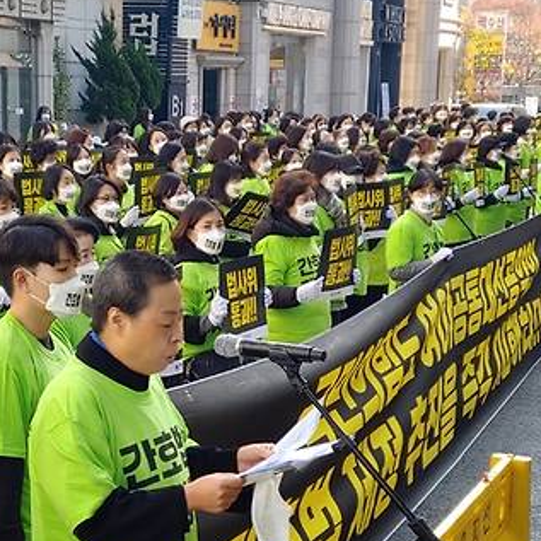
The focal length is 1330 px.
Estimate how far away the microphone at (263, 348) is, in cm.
390.2
